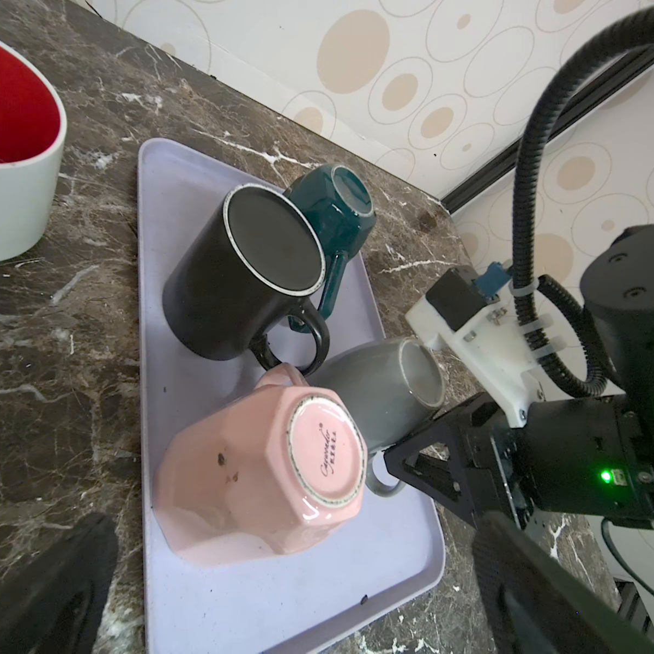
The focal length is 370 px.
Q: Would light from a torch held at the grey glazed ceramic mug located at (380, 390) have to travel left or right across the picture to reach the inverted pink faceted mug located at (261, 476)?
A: Left
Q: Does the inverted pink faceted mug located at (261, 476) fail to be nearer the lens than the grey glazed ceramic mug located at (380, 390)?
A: No
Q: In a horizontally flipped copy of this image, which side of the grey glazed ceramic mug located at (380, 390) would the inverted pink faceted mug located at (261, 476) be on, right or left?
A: Right
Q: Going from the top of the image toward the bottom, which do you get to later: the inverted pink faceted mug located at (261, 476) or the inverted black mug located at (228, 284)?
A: The inverted pink faceted mug
